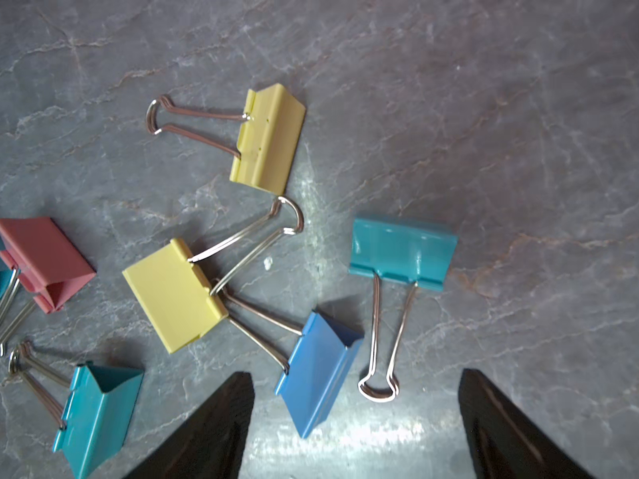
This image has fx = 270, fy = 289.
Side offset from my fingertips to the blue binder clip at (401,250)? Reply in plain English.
2.4 centimeters to the right, more or less.

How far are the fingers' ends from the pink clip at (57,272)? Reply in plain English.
approx 19.4 centimeters

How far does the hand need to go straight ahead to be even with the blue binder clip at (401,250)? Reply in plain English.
5.5 centimeters in the pointing direction.

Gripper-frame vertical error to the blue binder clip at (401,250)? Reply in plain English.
Target offset 2.2 centimeters up.

